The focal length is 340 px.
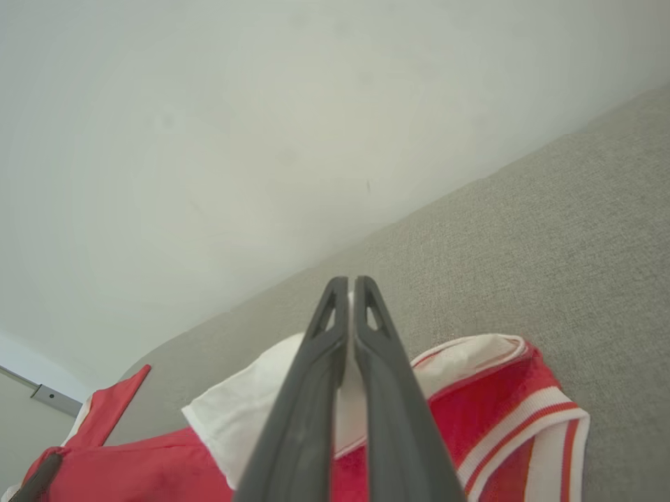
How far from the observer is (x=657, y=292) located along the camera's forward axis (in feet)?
0.493

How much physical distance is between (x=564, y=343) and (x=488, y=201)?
144mm

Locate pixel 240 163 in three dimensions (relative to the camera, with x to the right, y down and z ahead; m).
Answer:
(-0.138, -0.129, 0.517)

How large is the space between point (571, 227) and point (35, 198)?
807mm

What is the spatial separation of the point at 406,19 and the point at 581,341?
1.192 feet

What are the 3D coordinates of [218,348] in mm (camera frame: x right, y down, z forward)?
(-134, 114, 410)

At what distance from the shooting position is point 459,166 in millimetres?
460

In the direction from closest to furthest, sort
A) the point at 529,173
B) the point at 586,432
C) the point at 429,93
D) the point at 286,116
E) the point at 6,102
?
the point at 586,432, the point at 529,173, the point at 429,93, the point at 286,116, the point at 6,102

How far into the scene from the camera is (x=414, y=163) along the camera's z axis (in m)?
0.469

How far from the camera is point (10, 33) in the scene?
44.8 centimetres

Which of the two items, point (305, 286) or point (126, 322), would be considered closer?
point (305, 286)

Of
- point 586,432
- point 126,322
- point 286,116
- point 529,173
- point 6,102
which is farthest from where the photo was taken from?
point 126,322

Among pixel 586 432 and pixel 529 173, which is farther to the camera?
pixel 529 173

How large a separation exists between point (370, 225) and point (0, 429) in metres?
1.148

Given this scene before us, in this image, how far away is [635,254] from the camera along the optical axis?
16.8 cm

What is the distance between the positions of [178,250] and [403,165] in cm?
44.1

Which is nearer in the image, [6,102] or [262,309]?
[262,309]

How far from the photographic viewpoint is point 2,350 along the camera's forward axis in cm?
100.7

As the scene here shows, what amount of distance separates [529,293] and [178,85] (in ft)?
1.564

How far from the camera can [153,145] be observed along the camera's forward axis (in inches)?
20.54

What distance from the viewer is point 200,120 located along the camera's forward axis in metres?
0.483

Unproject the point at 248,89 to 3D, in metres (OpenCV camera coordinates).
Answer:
(-0.110, -0.207, 0.444)

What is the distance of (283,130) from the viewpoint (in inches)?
18.57
